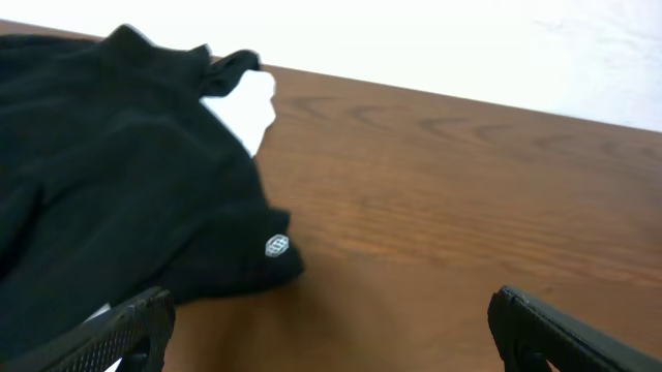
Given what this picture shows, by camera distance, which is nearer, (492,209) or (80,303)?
(80,303)

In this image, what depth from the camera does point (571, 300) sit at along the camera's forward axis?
0.34m

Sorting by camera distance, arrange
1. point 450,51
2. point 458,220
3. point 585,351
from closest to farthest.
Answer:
point 585,351 → point 458,220 → point 450,51

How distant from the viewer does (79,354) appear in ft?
0.20

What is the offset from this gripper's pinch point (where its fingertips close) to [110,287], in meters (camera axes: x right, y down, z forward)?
(-0.152, 0.035, 0.131)

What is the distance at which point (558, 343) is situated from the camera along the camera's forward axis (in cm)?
6.9

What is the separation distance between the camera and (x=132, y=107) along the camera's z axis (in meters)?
0.33

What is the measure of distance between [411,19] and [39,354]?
1.816 feet

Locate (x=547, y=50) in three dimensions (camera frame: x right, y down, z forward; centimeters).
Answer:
(34.4, -22.0, 53.7)

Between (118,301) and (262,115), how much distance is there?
0.26 meters

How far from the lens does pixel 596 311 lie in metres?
0.34

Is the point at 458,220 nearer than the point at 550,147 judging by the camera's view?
Yes

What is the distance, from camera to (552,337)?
0.07 m

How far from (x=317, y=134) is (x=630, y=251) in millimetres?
416

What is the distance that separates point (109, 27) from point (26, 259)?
16.90 inches

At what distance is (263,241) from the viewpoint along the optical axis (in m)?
0.29

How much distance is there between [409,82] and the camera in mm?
578

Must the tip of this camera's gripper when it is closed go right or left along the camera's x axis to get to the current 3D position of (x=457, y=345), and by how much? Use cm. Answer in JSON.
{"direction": "right", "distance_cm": 10.8}

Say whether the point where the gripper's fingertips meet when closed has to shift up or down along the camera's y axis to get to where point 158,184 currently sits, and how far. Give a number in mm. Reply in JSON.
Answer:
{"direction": "up", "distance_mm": 35}

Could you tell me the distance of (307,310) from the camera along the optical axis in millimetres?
286

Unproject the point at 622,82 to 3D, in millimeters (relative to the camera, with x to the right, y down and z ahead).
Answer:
(500, -181, 577)

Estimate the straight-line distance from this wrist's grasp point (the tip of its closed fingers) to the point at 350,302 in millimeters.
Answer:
215

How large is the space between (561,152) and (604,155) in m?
0.09

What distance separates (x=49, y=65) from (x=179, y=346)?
0.32 m

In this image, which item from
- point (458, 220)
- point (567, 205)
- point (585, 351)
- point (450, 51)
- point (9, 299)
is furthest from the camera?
point (450, 51)

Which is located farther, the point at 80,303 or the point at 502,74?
the point at 502,74

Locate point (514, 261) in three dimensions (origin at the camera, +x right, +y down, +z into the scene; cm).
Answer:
(19.6, 8.2, 36.4)
